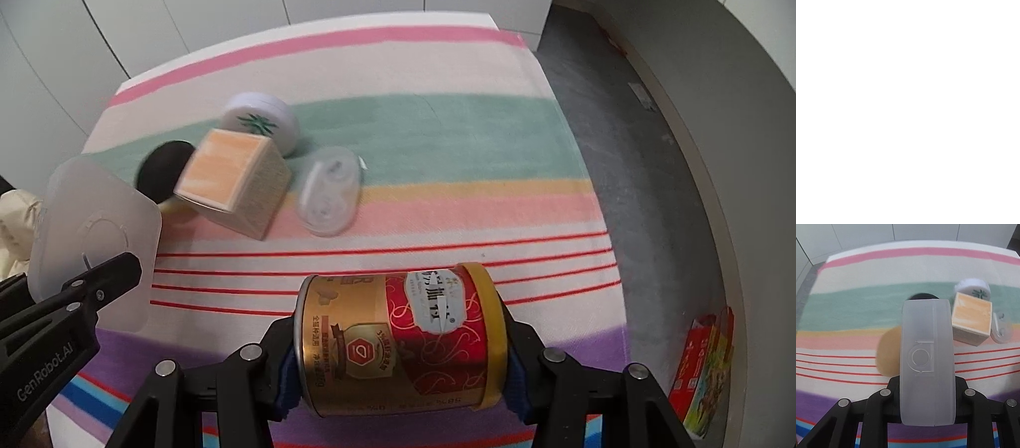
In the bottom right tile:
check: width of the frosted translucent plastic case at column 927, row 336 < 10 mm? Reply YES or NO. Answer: NO.
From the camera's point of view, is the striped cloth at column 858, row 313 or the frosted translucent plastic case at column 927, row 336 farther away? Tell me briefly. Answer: It would be the striped cloth.
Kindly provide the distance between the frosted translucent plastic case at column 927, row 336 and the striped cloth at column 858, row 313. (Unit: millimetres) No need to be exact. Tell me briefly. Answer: Close to 176 mm.
